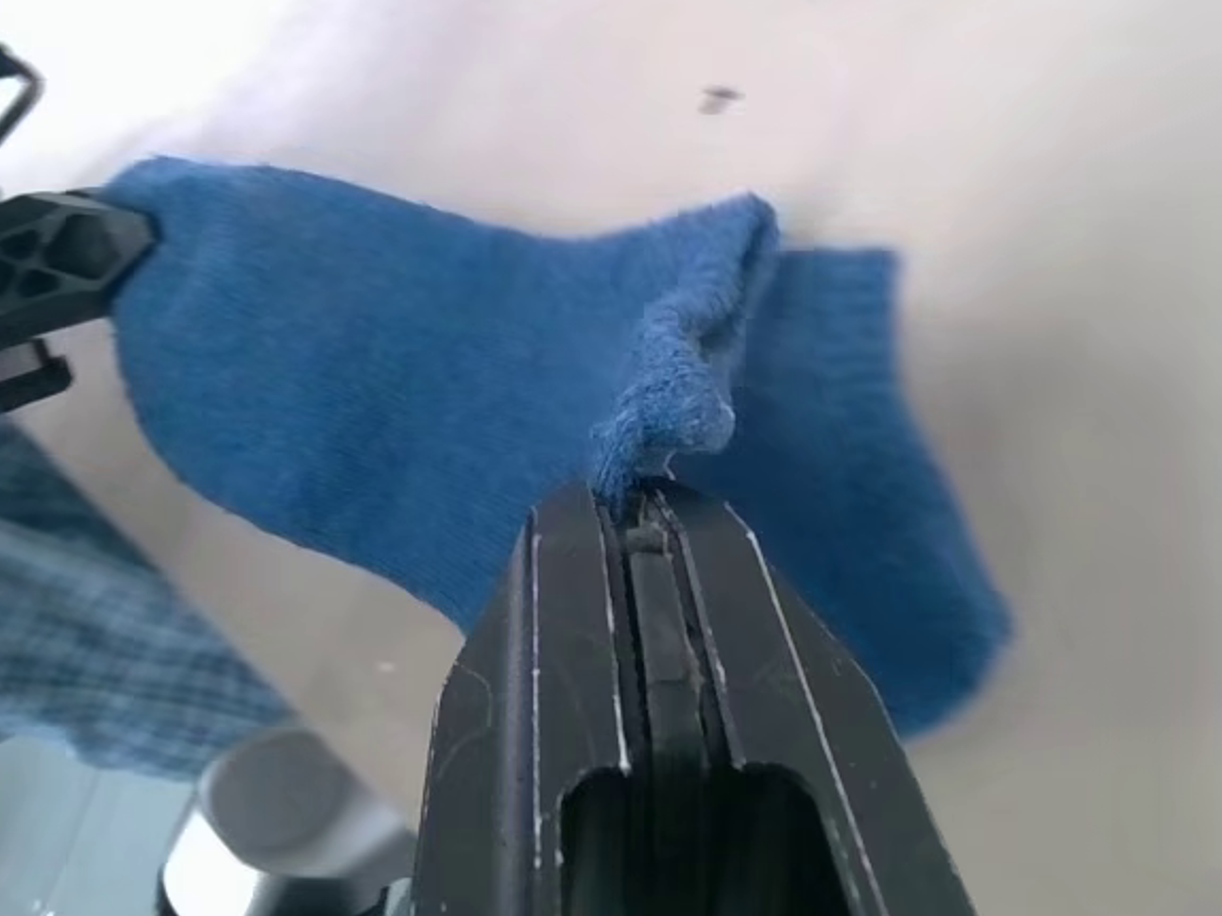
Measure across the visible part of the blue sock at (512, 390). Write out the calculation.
Physical size ≈ 16.3 cm
Edges: (117, 301), (942, 487)
Size in the image = √((942 - 117)² + (487 - 301)²) = 846 px
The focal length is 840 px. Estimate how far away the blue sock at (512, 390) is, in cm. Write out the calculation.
Depth = focal length · physical size / size in the image = 840 · 16.3 / 846 = 16.2 cm
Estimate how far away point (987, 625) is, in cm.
13.0
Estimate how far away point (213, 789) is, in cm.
35.1
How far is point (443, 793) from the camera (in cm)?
5.5
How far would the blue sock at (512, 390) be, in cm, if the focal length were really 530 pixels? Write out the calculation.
Depth = focal length · physical size / size in the image = 530 · 16.3 / 846 = 10.2 cm
